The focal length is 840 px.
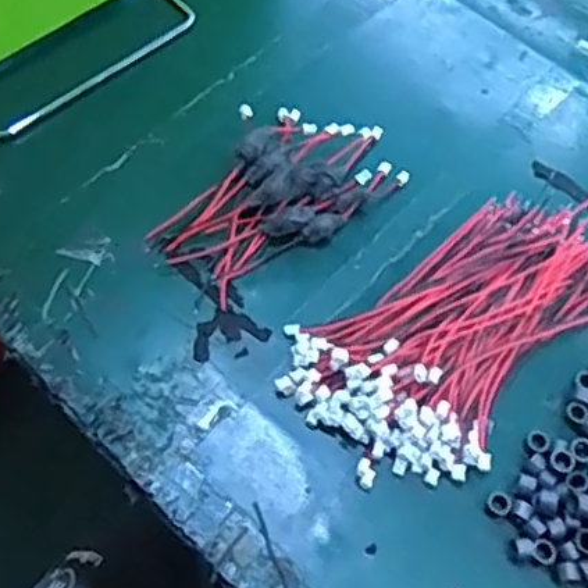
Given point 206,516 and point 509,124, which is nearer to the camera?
point 206,516

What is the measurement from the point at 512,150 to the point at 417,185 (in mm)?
62

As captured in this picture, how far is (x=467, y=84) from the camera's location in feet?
1.630

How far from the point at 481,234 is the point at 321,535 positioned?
174 mm

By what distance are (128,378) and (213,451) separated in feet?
0.173

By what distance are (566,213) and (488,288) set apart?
0.215 feet

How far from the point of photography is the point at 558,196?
45.5 centimetres

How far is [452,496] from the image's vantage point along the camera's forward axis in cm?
38.9

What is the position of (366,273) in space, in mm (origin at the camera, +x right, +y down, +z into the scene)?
(37, -12, 437)

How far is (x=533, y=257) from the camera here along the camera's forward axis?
43.4cm

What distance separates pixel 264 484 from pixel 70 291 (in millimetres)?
134

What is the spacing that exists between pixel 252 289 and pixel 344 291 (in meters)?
0.047

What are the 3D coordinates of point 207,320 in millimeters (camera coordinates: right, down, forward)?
(-43, 12, 416)

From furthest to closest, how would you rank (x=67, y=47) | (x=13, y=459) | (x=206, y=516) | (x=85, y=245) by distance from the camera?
(x=13, y=459)
(x=67, y=47)
(x=85, y=245)
(x=206, y=516)

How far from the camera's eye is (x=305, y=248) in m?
0.438

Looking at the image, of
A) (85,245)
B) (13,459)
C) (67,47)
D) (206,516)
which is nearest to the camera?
(206,516)

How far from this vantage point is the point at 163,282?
42.1cm

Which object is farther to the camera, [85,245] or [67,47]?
[67,47]

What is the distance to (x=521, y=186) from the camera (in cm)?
46.7

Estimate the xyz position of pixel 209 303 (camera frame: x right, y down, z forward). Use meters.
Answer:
(-0.043, 0.004, 0.419)

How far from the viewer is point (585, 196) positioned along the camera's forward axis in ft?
1.499

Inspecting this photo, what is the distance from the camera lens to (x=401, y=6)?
519 mm
